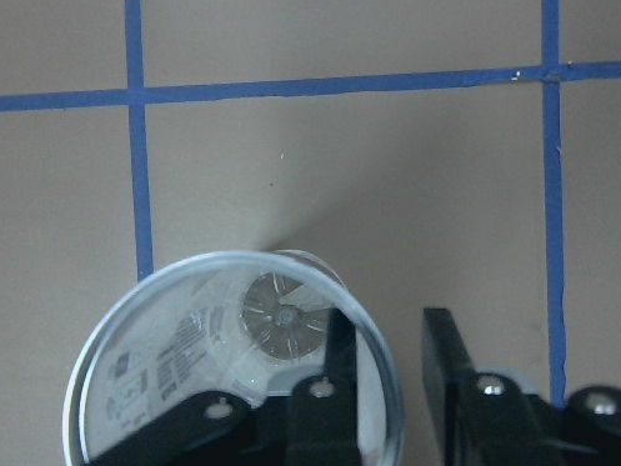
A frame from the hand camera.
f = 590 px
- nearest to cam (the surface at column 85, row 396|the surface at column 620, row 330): the surface at column 85, row 396
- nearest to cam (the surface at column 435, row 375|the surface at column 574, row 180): the surface at column 435, row 375
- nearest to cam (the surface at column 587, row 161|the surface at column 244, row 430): the surface at column 244, row 430
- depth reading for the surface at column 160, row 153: 348 mm
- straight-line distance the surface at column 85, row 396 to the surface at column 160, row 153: 193 mm
